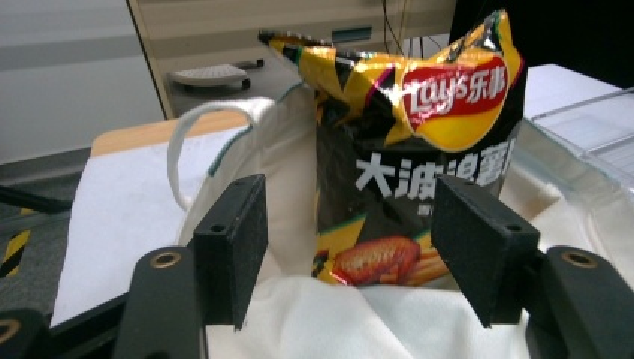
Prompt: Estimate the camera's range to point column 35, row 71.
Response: 1.102 m

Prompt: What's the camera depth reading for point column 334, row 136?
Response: 0.176 m

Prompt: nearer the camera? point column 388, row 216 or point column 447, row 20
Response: Point column 388, row 216

